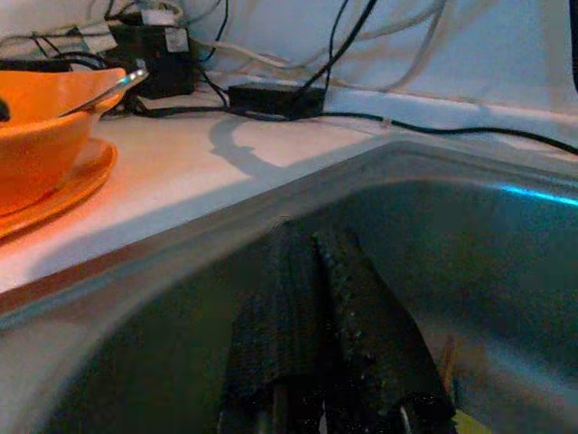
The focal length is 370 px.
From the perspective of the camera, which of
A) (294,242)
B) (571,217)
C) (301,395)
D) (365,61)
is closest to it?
(301,395)

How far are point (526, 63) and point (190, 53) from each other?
503mm

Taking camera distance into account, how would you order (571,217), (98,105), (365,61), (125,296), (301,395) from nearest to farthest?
1. (301,395)
2. (125,296)
3. (98,105)
4. (571,217)
5. (365,61)

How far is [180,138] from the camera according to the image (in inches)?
15.65

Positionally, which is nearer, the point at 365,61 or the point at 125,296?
the point at 125,296

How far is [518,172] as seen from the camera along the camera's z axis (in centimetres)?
30.4

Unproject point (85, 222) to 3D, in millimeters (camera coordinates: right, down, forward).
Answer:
(-127, 5, 226)

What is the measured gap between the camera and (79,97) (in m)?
0.27

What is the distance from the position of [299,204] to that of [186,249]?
0.294 ft

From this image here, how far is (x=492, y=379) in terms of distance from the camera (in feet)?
1.03

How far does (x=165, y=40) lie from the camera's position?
1.922 feet

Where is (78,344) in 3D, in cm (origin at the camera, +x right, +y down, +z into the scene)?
(-8.1, 5.0, 13.9)

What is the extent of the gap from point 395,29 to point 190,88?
1.225 feet

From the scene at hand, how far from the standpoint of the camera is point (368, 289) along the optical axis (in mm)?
69

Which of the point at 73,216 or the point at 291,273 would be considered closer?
the point at 291,273

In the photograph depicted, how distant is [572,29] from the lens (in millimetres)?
304

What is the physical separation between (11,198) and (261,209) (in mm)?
141

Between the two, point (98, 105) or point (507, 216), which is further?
point (507, 216)

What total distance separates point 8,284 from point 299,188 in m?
0.18

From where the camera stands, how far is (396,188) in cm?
30.3

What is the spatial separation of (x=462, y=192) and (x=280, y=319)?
0.29 m

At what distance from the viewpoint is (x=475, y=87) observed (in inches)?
14.74

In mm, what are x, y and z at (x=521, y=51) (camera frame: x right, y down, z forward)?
(218, -152, 335)
